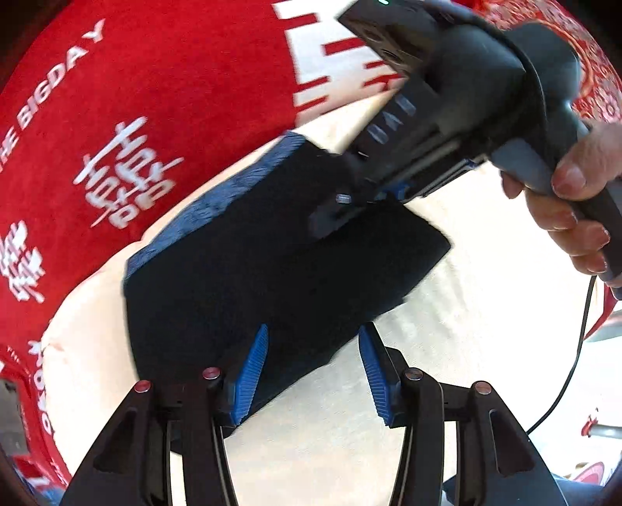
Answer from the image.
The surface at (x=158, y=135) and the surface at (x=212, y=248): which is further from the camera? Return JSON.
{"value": "surface at (x=158, y=135)"}
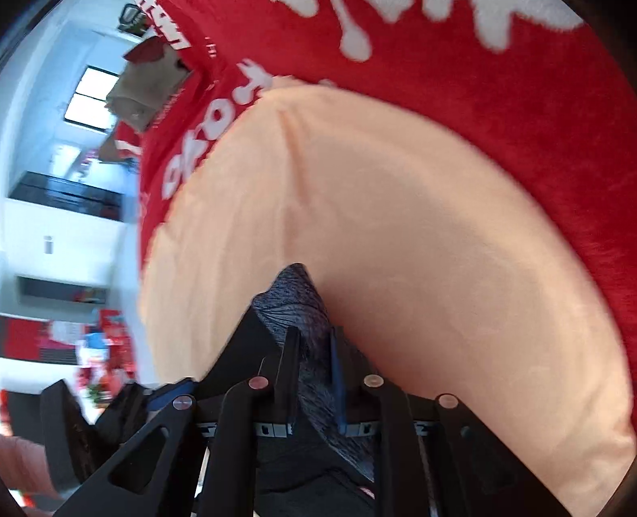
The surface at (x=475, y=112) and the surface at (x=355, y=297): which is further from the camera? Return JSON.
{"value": "surface at (x=355, y=297)"}
